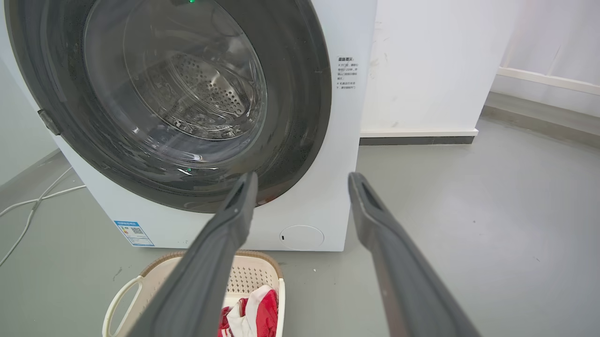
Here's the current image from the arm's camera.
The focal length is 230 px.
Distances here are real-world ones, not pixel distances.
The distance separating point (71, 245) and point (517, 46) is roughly 2051 millimeters.
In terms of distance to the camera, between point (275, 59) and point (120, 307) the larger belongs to point (120, 307).
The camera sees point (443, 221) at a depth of 727 millimeters.
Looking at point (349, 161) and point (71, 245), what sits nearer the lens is point (349, 161).
